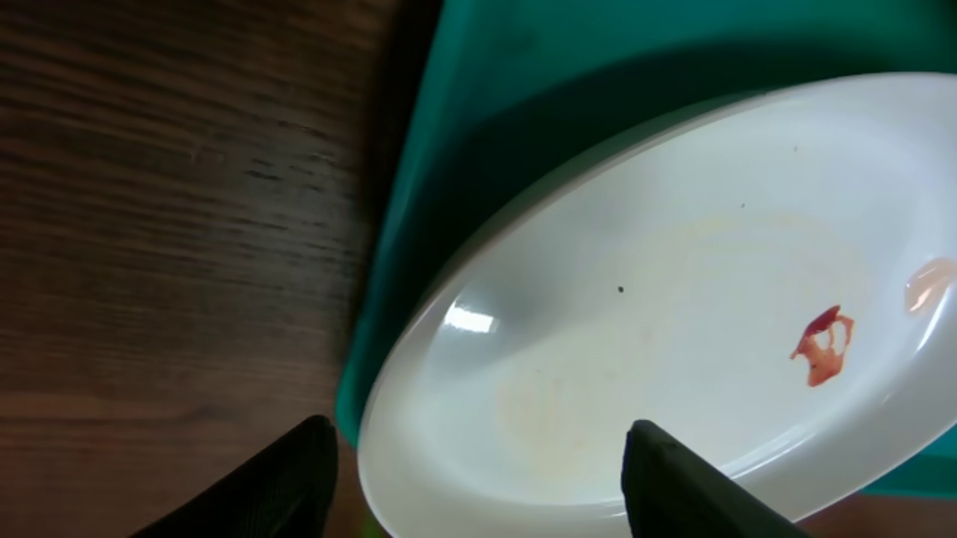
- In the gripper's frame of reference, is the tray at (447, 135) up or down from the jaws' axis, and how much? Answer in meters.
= up by 0.054
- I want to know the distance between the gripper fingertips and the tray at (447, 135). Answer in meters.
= 0.061
